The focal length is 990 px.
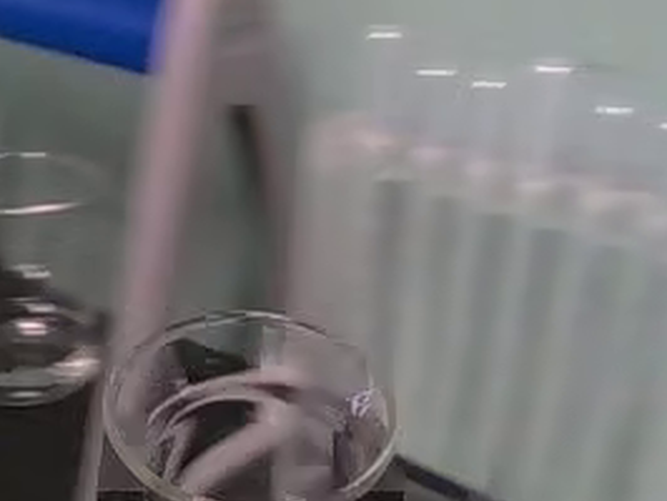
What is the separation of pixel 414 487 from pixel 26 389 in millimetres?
206

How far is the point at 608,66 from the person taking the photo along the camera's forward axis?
404mm

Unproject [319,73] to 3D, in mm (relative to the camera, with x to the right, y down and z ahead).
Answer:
(-7, -87, 482)

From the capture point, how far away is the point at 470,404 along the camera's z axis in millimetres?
486

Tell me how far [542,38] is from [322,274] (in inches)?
5.35

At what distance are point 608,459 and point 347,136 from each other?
18.2 cm

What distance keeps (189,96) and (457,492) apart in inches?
9.41

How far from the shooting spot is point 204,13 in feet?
1.23

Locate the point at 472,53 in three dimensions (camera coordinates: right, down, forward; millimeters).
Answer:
(59, -86, 434)

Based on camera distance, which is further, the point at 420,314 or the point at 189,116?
the point at 420,314

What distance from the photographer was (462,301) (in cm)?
46.7

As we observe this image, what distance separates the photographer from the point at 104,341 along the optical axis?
1.867ft

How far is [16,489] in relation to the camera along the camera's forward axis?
1.516 ft

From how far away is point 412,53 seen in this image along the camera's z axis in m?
0.45

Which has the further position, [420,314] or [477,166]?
[420,314]

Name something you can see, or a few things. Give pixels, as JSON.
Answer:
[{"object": "flask", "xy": [252, 424]}]

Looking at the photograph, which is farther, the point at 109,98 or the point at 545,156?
the point at 109,98

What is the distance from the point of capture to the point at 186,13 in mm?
378
